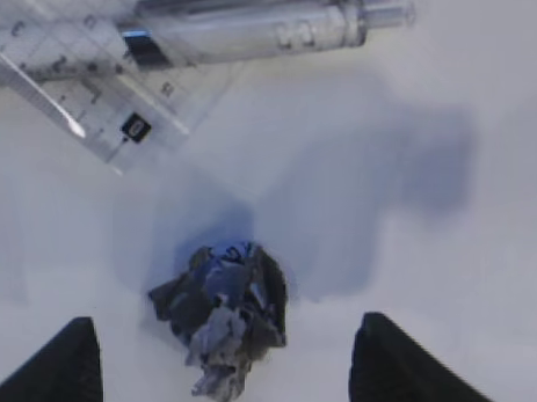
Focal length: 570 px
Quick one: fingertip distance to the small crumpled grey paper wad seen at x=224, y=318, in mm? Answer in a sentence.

The straight-line distance between the gripper tips and the small crumpled grey paper wad seen at x=224, y=318 is 3 mm.

